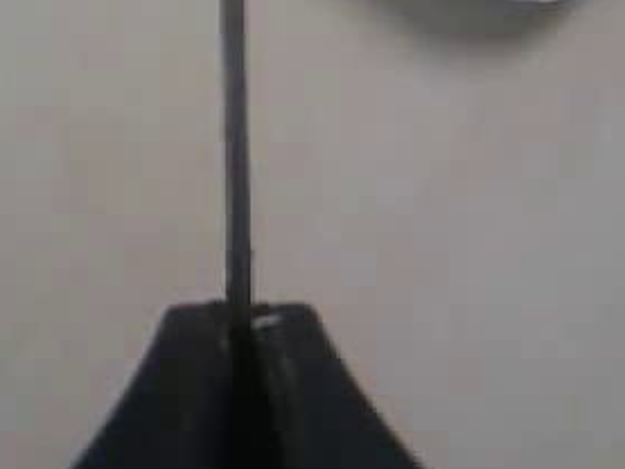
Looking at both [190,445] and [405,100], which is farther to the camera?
[405,100]

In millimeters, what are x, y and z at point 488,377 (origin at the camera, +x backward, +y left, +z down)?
(-280, -42, 34)

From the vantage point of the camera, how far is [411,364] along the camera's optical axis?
0.903 feet

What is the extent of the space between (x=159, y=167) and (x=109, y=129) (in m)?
0.014

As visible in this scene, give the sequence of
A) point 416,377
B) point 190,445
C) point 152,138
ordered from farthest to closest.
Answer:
point 416,377, point 152,138, point 190,445

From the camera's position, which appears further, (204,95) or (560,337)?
(560,337)

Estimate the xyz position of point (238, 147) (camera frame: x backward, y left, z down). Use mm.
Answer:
(-253, 17, -20)

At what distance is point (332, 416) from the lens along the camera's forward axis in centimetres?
9.4

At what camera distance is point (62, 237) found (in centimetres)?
25.0

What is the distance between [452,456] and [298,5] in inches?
4.57

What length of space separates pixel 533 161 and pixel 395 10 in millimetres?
50

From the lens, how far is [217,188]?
0.836ft

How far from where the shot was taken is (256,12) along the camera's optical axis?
0.247m

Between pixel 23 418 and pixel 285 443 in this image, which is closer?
pixel 285 443

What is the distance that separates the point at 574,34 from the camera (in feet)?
0.869

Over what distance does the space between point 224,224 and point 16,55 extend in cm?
6.1

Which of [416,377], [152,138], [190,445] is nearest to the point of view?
[190,445]

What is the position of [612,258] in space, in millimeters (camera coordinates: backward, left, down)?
(-280, -72, 5)

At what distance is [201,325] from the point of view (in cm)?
11.1

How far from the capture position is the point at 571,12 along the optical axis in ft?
0.864

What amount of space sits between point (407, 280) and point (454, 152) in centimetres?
3.3

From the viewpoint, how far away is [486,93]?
0.264m

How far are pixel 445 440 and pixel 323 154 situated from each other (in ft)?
0.253
